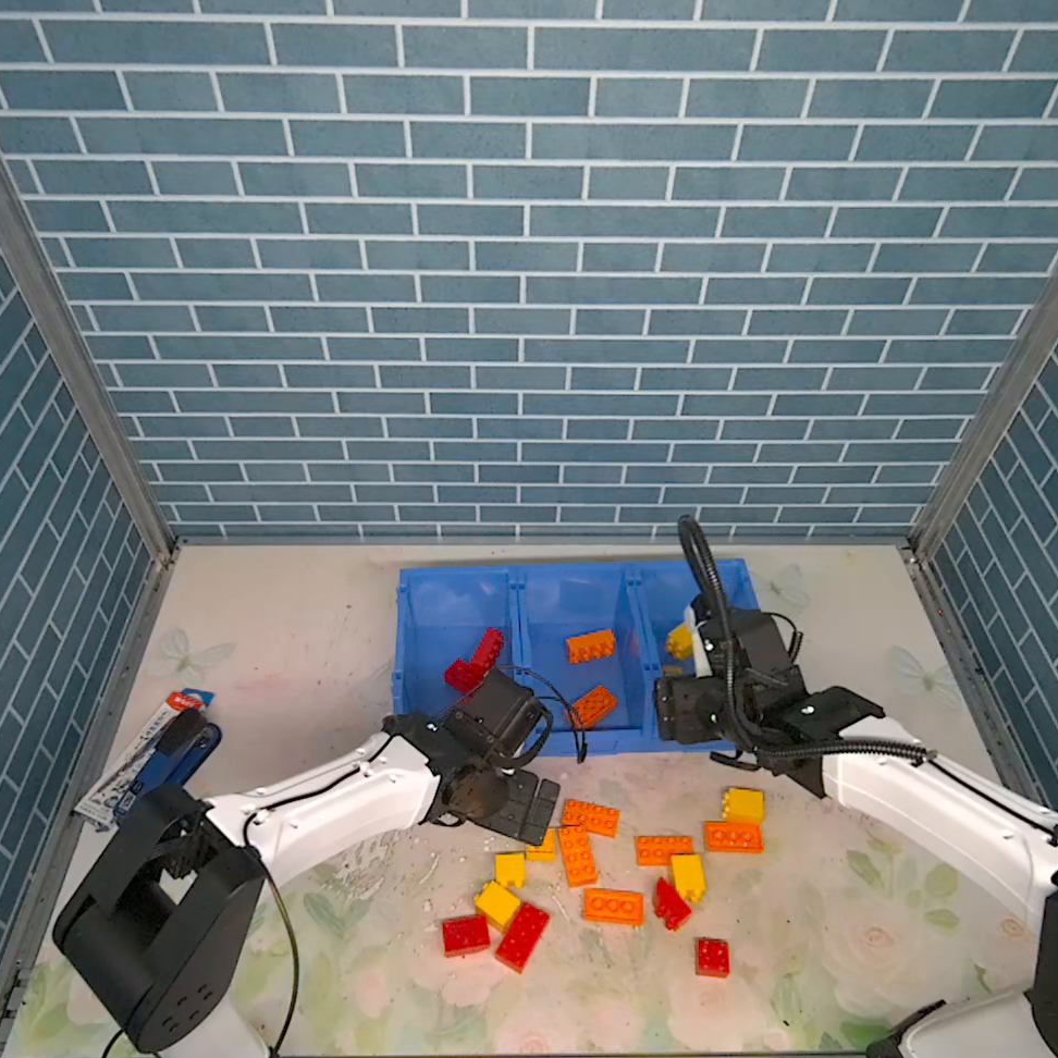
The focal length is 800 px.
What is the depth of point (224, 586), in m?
1.204
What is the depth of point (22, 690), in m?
0.927
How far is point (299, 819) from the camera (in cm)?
51.2
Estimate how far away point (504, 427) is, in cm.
111.4
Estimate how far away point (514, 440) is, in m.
1.137
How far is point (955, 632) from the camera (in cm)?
120.6
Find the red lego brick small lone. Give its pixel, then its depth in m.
(711, 958), 0.836 m
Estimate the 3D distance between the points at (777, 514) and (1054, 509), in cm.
36.7
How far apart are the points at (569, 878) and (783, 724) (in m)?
0.367
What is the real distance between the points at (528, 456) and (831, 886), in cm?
68.3
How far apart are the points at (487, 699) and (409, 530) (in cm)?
62.4
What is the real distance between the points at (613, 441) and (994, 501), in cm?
54.1
